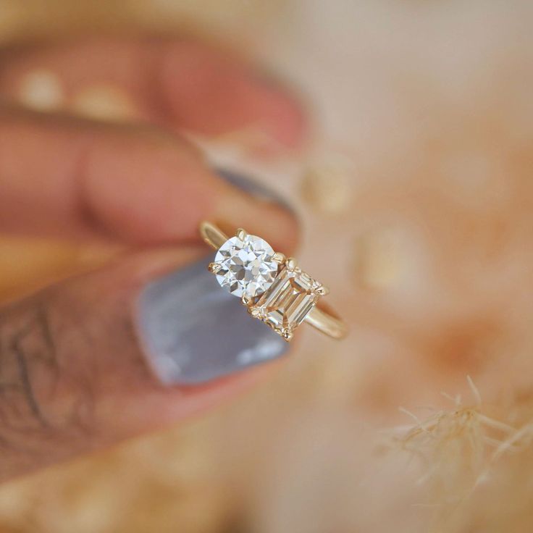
Compare pixel (169, 404) with pixel (436, 181): which one is closer to the camera? Answer in JSON. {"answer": "pixel (169, 404)"}
Between the round diamond at (245, 266) and pixel (350, 196), which is at greater depth? Answer in JSON. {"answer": "pixel (350, 196)"}
Which is the more distant of pixel (394, 21) and the diamond ring at (269, 284)? Answer in JSON. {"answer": "pixel (394, 21)"}
